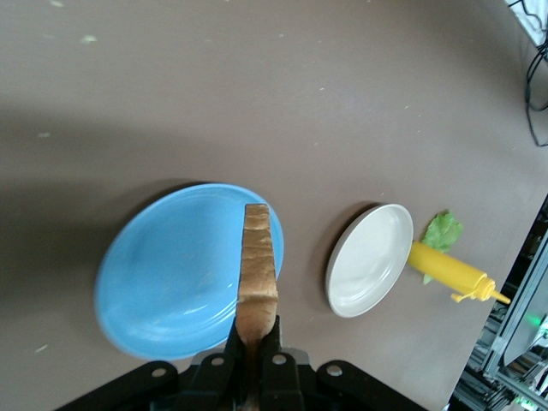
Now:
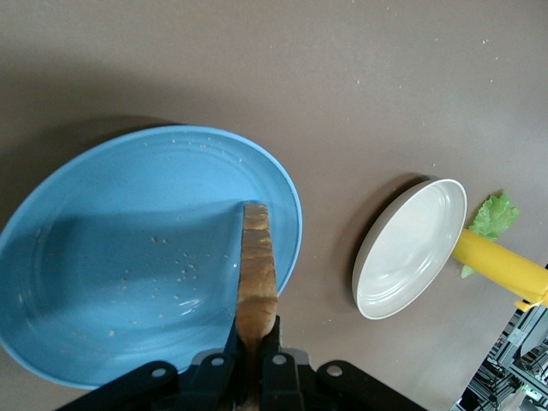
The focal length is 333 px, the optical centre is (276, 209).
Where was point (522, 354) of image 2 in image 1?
[507, 363]
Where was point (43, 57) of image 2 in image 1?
[129, 153]
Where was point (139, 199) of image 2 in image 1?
[177, 229]
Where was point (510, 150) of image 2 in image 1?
[447, 178]
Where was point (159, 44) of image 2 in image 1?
[190, 138]
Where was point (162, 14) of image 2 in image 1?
[192, 122]
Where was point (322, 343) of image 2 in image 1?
[307, 339]
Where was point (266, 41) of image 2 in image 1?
[253, 128]
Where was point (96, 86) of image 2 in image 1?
[155, 165]
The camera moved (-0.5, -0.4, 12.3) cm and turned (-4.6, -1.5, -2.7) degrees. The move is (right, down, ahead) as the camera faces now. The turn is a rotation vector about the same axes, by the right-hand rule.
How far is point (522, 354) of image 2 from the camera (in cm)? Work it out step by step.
Match in image 1: (507, 363)
Lens distortion: small
With the camera's turn undone = (507, 363) rotated by (4.6, 1.5, 2.7) degrees = (505, 345)
Disparity in x = 505 − 522 = -17 px
Pixels from centre = 505 − 276 = 229 px
Depth = (focal length × move right − pixels from centre × move ahead) / disparity = (333 × (-0.5) − 229 × 12.3) / (-17) = (-166.5 − 2816.7) / (-17) = -2983.2 / (-17) = 175.5 cm
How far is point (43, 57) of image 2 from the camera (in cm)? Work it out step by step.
Match in image 1: (129, 153)
Lens distortion: small
With the camera's turn undone = (129, 153) rotated by (4.6, 1.5, 2.7) degrees = (140, 119)
Disparity in x = 140 − 43 = 97 px
Pixels from centre = 140 − 276 = -136 px
Depth = (focal length × move right − pixels from centre × move ahead) / disparity = (333 × (-0.5) − (-136) × 12.3) / 97 = (-166.5 − (-1672.8)) / 97 = 1506.3 / 97 = 15.5 cm
